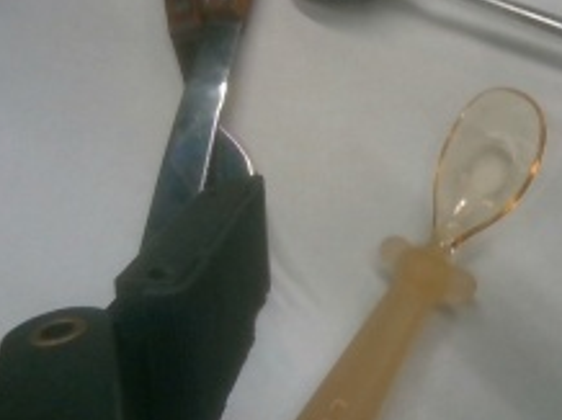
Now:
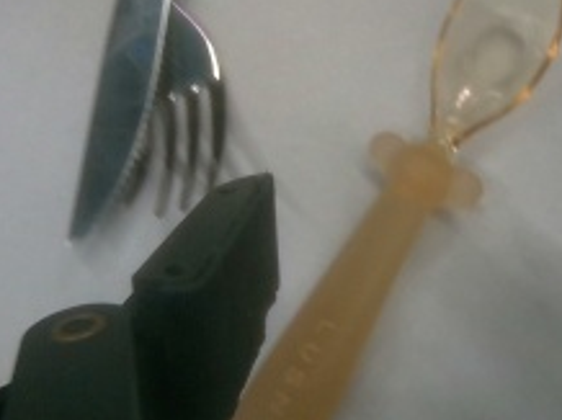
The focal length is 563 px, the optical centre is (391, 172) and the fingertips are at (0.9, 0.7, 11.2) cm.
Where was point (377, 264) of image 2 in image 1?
[385, 349]
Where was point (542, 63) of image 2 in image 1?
[527, 177]
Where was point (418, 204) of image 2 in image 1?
[421, 298]
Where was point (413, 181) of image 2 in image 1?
[417, 278]
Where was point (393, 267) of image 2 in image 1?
[399, 353]
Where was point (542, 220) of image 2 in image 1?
[530, 313]
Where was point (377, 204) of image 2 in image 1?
[386, 297]
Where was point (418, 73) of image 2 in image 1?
[422, 187]
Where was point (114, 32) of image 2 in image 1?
[171, 147]
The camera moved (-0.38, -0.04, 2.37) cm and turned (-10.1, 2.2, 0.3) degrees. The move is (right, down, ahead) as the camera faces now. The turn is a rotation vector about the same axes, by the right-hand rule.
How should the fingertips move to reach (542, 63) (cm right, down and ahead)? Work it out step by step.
Same point in image 1: (527, 177)
Lens distortion: small
With the camera's turn undone = (527, 177) rotated by (10.1, -2.2, -0.3) degrees = (506, 77)
Disparity in x = 506 - 542 = -36 px
Pixels from centre = 506 - 391 = 115 px
Depth = (focal length * move right - pixels from centre * move ahead) / disparity = (563 * (-0.38) - 115 * 2.37) / (-36) = (-213.94 - 272.55) / (-36) = -486.49 / (-36) = 13.5 cm
Right of the camera = (x - centre x) * depth / focal length = (542 - 391) * 13.5 / 563 = 3.6 cm
Down from the camera = (y - centre y) * depth / focal length = (63 - 172) * 13.5 / 563 = -2.6 cm
Offset = (right, down, depth) - fingertips = (3.6, -2.6, 13.5) - (0.9, 0.7, 11.2) = (2.7, -3.3, 2.3) cm
Between the fingers? no
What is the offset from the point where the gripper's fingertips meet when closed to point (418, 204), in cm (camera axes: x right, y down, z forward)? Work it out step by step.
Same point in image 1: (421, 298)
Lens distortion: small
With the camera's turn undone = (421, 298) rotated by (10.1, -2.2, -0.3) degrees = (399, 197)
Disparity in x = 399 - 418 = -19 px
Pixels from centre = 399 - 391 = 8 px
Depth = (focal length * move right - pixels from centre * move ahead) / disparity = (563 * (-0.38) - 8 * 2.37) / (-19) = (-213.94 - 18.96) / (-19) = -232.9 / (-19) = 12.3 cm
Right of the camera = (x - centre x) * depth / focal length = (418 - 391) * 12.3 / 563 = 0.6 cm
Down from the camera = (y - centre y) * depth / focal length = (204 - 172) * 12.3 / 563 = 0.7 cm
Offset = (right, down, depth) - fingertips = (0.6, 0.7, 12.3) - (0.9, 0.7, 11.2) = (-0.3, 0.0, 1.1) cm
Between the fingers? maybe
